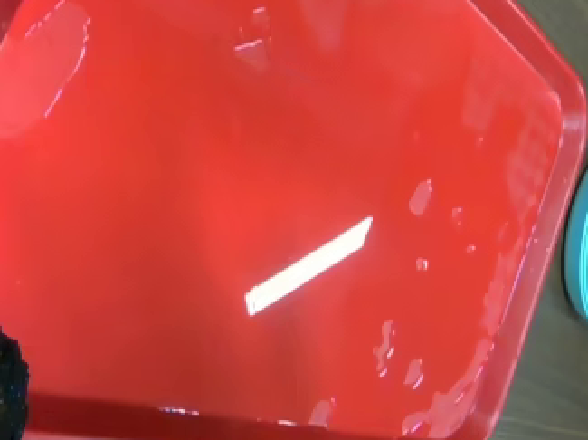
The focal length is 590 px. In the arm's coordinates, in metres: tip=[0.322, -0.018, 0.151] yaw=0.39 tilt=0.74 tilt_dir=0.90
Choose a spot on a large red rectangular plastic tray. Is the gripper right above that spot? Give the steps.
Large red rectangular plastic tray: at (228, 185)
Where the gripper would land: (45, 201)
Gap right in the image: about 0.080 m
Gap up in the image: about -0.002 m
Image right, in the arm's axes = (cos(yaw), sin(yaw)) = (cos(0.39), sin(0.39)) = (0.925, 0.380)
Image up, in the arm's axes = (-sin(yaw), cos(yaw)) = (-0.380, 0.925)
Move = gap right * image right + gap up * image up = 0.080 * (0.925, 0.380) + (-0.002) * (-0.380, 0.925) = (0.075, 0.029) m
Goal = tip + move = (0.322, -0.018) + (0.075, 0.029) = (0.397, 0.011) m
Distance to move = sqrt(0.075^2 + 0.029^2) = 0.080 m
Lined up (within 0.02 m)? 0.080 >= 0.02, so no
